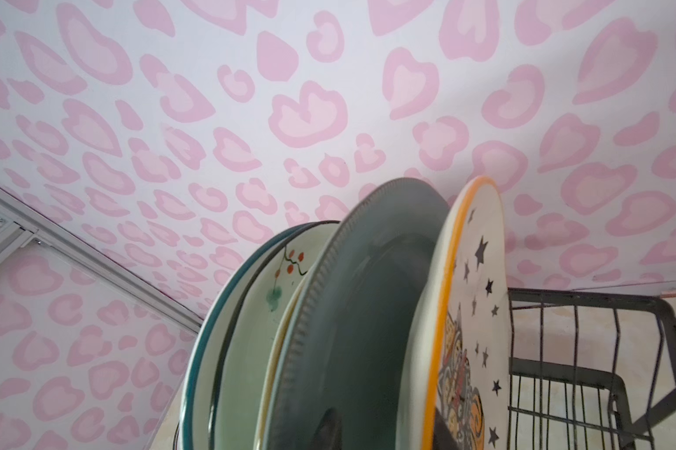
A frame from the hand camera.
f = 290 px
end effector tip to the plate seen at (341, 361) distance - 1 inch
